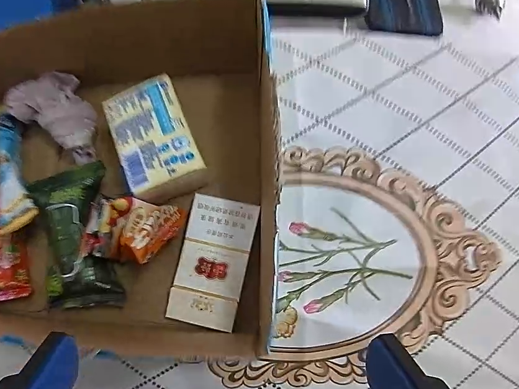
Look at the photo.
If the robot picked up the white carton seen at (215,262), would it need to carry it left or right to reach the green snack packet seen at (75,238)? Left
To reach the yellow-blue tissue pack, which way would the white diamond-patterned cloth seen at (440,156) need to slide across the image, right or left? Left
Image question: is the white diamond-patterned cloth seen at (440,156) up or down from the orange packet seen at (138,228)? Up
The white carton seen at (215,262) is where the open cardboard box seen at (99,40) has to end up. Which way does it move, left or right? Right
